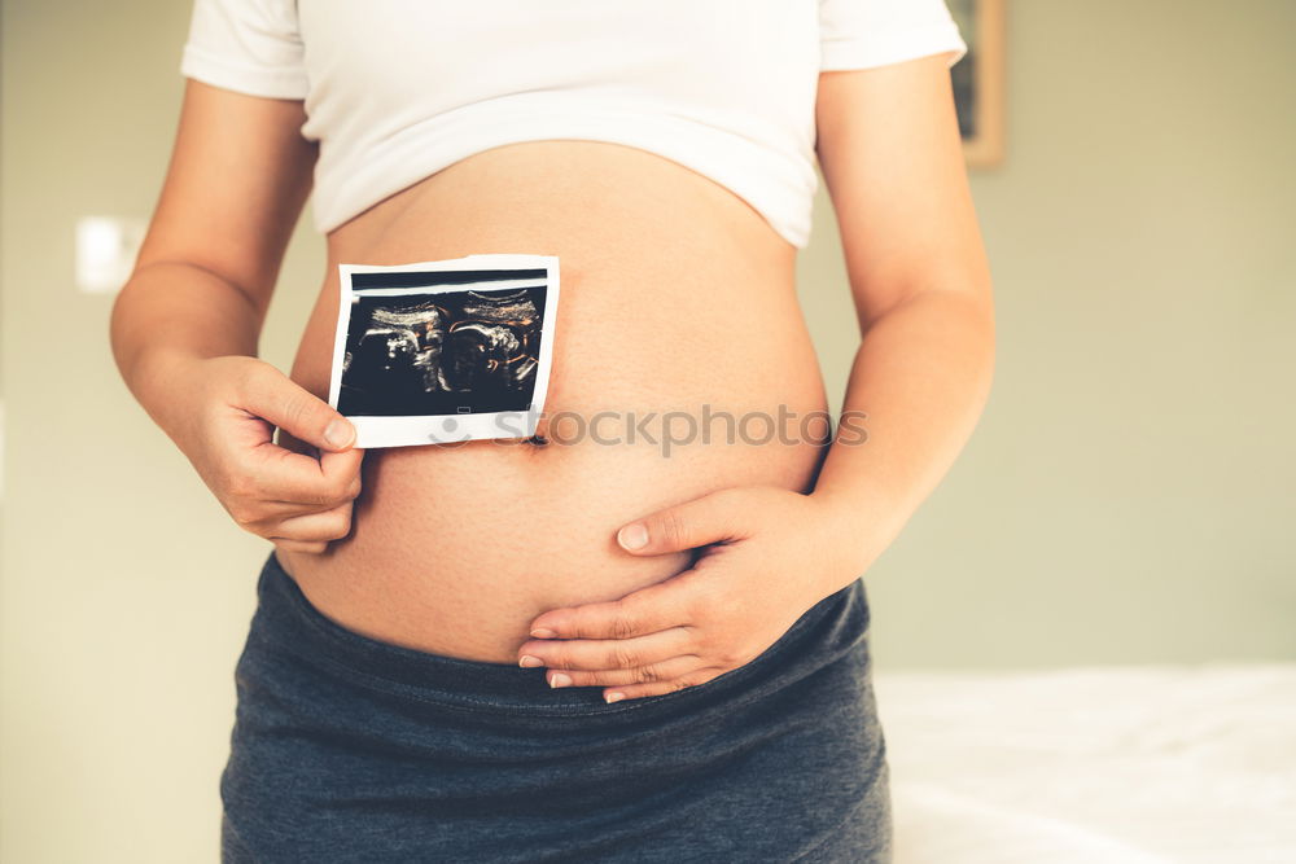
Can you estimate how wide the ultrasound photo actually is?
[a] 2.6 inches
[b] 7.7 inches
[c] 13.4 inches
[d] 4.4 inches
d
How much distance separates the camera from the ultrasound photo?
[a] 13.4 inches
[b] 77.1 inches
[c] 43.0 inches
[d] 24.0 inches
d
